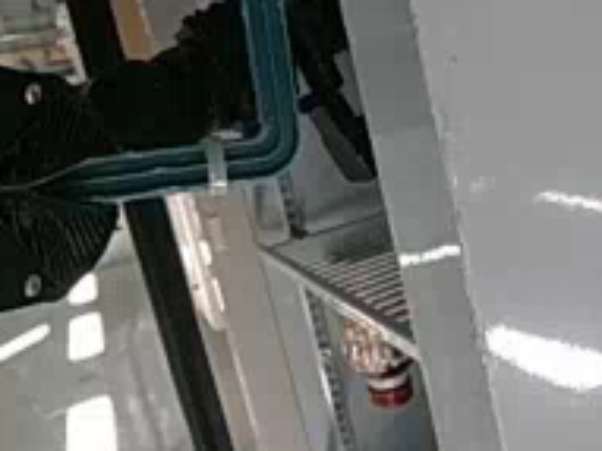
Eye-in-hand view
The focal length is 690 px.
For this image, determine the depth of the surface at 187,398.
about 701 mm
Can you tell how far the surface at 111,373 is from the camera?
about 800 mm
How far is the surface at 36,48 from me, looking through this camera?
about 702 mm
I need the actual distance from the surface at 111,373 to the surface at 36,48, not the on-screen one.
about 368 mm
Which has the larger distance to the camera, the surface at 461,414 or the surface at 540,102?
the surface at 461,414
